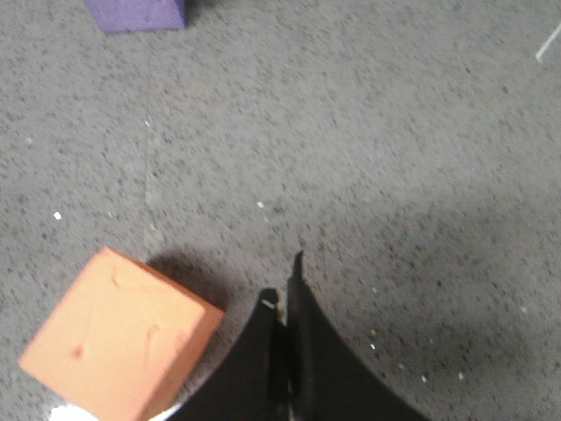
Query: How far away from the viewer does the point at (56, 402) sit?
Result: 0.249 m
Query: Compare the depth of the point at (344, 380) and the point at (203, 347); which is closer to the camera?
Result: the point at (344, 380)
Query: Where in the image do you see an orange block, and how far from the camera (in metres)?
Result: (120, 336), 0.199 m
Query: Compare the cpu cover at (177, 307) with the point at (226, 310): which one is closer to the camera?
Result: I'd need a view that shows the cpu cover, and this one doesn't.
